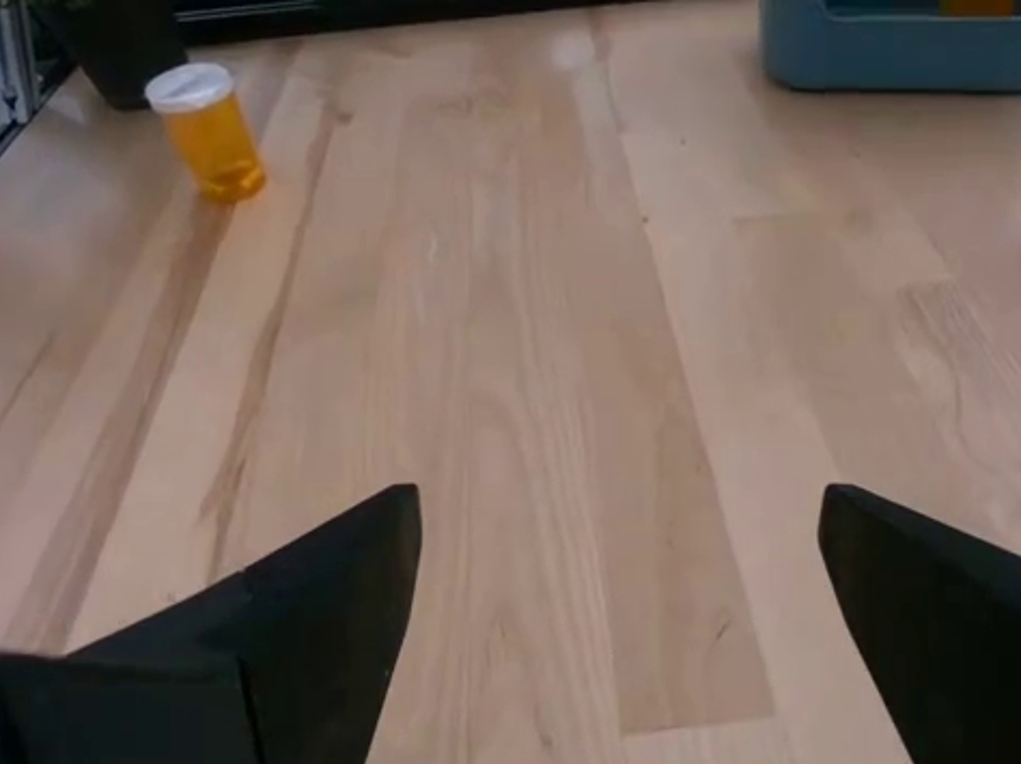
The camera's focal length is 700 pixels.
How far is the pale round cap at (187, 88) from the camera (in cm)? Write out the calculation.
Physical size ≈ 4.4 cm
Edges: (150, 101), (229, 74)
Size in pixels = √((229 − 150)² + (101 − 74)²) = 83 px
Distance from the camera = focal length × physical size ÷ size in pixels = 700 × 4.4 ÷ 83 = 37.1 cm
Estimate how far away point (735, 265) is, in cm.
34.6
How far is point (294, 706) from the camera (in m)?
0.067
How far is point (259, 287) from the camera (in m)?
0.359
